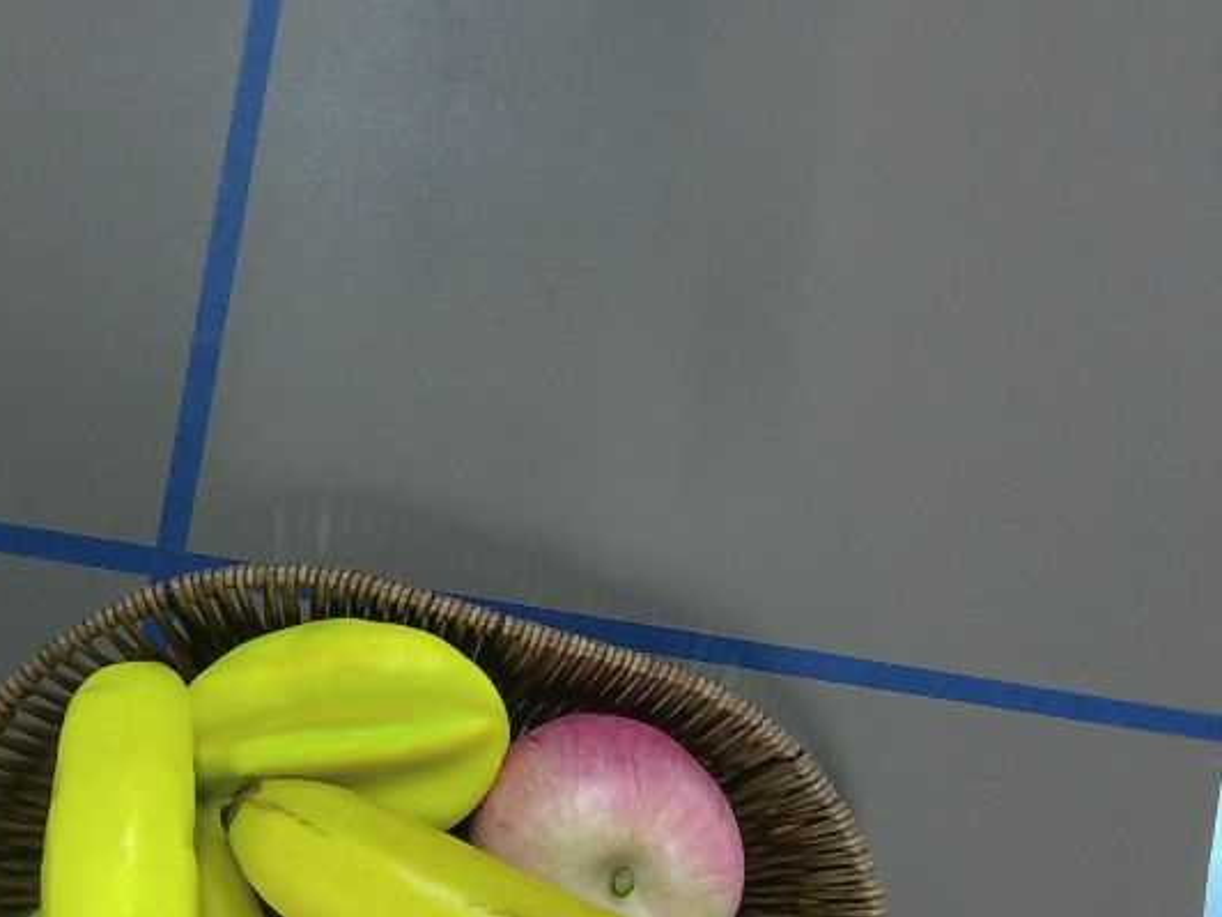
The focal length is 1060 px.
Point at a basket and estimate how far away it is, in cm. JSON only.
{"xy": [811, 913], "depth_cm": 35.4}
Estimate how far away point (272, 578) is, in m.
0.327
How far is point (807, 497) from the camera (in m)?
0.389
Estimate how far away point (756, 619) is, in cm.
38.6
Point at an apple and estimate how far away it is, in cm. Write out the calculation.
Position in the image: (596, 805)
Opposite edges: (505, 757), (743, 872)
Size in pixels = sqrt((743 - 505)^2 + (872 - 757)^2) = 264 px
Physical size ≈ 7.7 cm
Depth = focal length * physical size / size in pixels = 1060 * 7.7 / 264 = 30.9 cm
